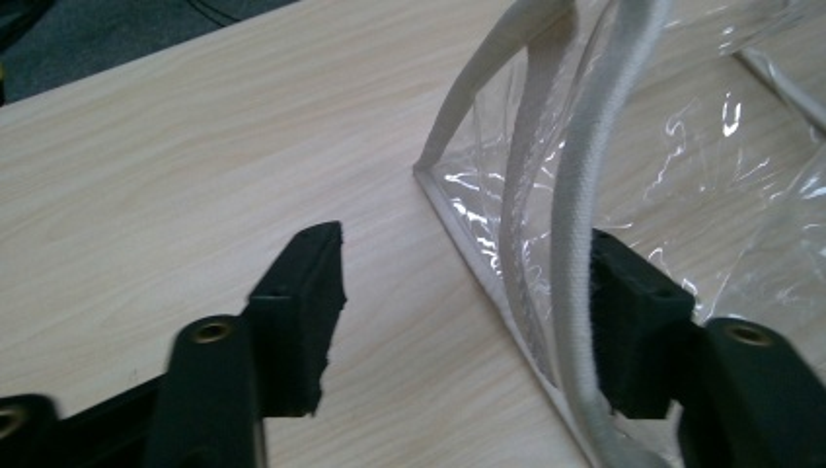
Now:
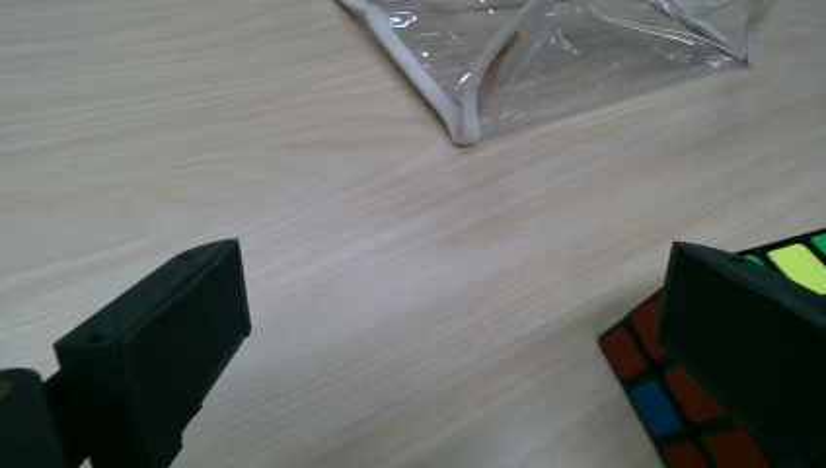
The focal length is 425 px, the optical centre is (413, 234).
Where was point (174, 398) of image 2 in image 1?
on the gripper
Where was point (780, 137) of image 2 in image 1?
out of view
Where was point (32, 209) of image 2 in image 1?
out of view
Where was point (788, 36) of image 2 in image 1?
out of view
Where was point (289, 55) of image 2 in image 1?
[426, 364]
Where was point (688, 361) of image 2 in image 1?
on the gripper
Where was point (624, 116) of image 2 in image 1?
hidden
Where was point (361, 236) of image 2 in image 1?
out of view
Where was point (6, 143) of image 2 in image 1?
out of view
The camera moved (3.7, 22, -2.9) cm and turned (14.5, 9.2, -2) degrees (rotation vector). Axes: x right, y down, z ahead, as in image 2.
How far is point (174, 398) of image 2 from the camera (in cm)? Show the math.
Same point in image 1: it moves with the camera, so can't triangulate
Depth ≈ 6.5 cm
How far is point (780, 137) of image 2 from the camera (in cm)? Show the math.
Same point in image 1: out of view, so can't triangulate
Depth ≈ 25.1 cm
